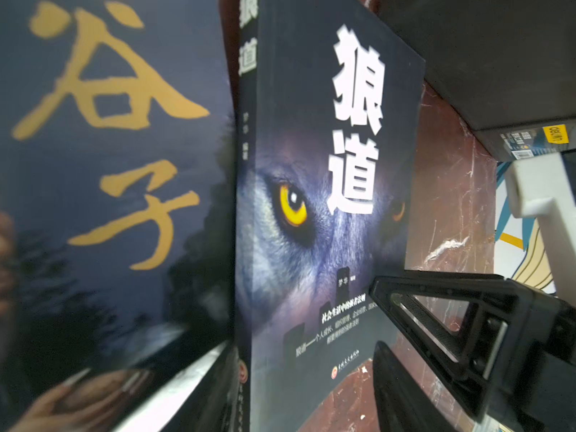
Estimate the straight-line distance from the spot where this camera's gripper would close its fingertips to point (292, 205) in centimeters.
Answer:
5.6

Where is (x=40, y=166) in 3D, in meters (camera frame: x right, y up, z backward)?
(-0.065, 0.012, -0.069)

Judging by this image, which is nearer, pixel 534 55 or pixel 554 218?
pixel 554 218

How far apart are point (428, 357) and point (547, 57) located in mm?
196

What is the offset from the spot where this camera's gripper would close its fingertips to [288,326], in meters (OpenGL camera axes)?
(-0.007, 0.003, -0.015)

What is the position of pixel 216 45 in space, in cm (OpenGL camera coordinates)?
(-2.5, 5.7, -8.9)

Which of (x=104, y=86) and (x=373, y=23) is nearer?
(x=104, y=86)

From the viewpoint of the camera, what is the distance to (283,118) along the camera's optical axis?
9.9cm

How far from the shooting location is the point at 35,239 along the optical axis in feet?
0.230

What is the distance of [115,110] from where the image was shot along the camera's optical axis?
2.99 inches

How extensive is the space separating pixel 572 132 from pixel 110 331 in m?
0.385

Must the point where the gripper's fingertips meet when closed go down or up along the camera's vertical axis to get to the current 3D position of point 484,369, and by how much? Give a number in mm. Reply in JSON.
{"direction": "down", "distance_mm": 22}

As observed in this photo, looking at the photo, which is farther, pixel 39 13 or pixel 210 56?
pixel 210 56

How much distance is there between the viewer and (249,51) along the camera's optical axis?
90 mm

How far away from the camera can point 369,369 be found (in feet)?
0.653

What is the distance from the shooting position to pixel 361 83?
0.130 metres

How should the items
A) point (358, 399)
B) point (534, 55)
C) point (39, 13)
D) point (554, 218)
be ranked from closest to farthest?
1. point (39, 13)
2. point (554, 218)
3. point (534, 55)
4. point (358, 399)

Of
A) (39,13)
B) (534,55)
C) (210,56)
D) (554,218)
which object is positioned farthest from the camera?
(534,55)

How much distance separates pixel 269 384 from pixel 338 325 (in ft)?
0.166

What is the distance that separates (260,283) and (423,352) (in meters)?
0.111

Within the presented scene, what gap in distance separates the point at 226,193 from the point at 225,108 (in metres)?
0.030

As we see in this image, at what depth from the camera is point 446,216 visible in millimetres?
264

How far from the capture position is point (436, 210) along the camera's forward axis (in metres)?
0.247

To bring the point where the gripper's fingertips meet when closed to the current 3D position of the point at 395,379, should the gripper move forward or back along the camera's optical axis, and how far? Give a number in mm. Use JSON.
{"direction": "back", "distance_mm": 24}

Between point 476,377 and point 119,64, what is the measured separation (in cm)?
19.1

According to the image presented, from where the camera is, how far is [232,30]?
0.095 meters

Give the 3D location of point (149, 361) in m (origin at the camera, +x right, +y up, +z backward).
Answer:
(-0.047, -0.047, -0.088)
